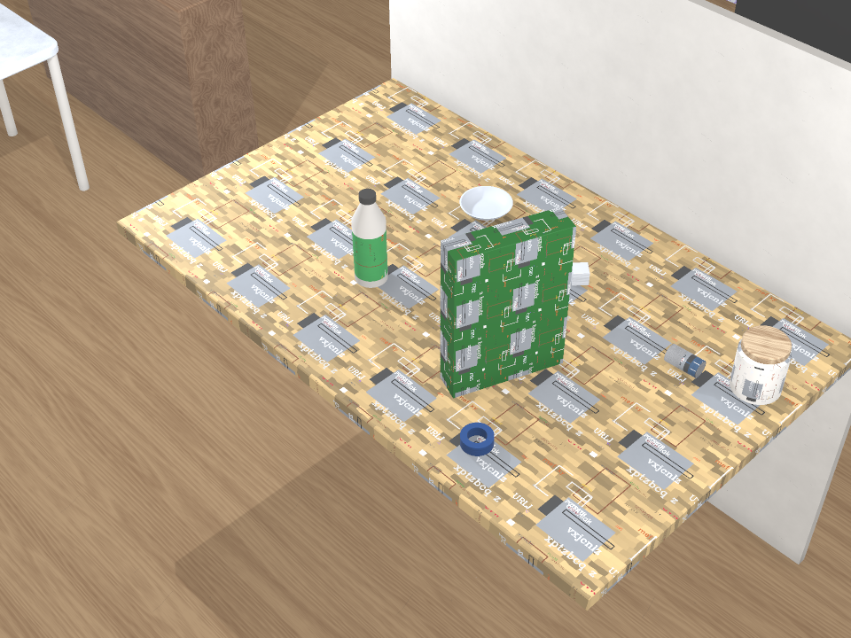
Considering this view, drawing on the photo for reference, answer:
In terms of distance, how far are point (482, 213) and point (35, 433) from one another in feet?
3.881

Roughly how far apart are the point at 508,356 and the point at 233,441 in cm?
98.4

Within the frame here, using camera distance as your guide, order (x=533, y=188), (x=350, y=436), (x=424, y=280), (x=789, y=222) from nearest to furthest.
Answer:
1. (x=789, y=222)
2. (x=424, y=280)
3. (x=533, y=188)
4. (x=350, y=436)

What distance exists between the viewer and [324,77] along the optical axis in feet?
12.670

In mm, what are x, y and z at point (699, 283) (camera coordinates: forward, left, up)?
(2202, -495, 65)

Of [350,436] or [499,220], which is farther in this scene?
[350,436]

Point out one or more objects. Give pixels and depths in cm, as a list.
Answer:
- jar (761, 365): 192.2 cm

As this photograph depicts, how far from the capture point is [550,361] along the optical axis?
203.9 centimetres

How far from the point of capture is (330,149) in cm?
251.0

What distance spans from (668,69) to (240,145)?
161.4 centimetres

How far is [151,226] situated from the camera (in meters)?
2.332

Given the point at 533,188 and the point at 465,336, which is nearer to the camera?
the point at 465,336

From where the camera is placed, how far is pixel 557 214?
1.873 m

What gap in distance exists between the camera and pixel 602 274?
2222 millimetres

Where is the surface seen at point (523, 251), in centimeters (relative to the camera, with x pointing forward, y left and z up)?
(184.2, -14.8, 10.2)

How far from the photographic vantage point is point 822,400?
222.8 cm

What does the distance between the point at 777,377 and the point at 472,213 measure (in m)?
0.686

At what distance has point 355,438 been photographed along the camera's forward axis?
276.6cm
